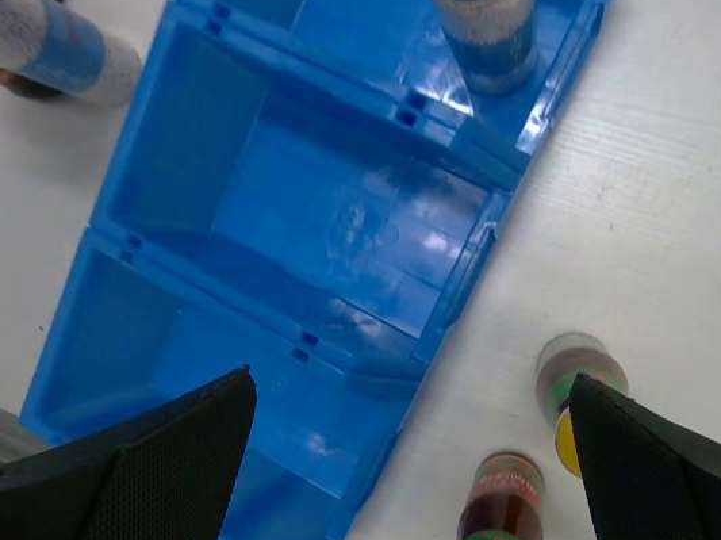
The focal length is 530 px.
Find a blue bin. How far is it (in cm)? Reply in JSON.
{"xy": [311, 186], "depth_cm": 42.7}
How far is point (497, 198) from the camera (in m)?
0.345
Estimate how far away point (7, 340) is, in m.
0.506
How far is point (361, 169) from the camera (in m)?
0.418
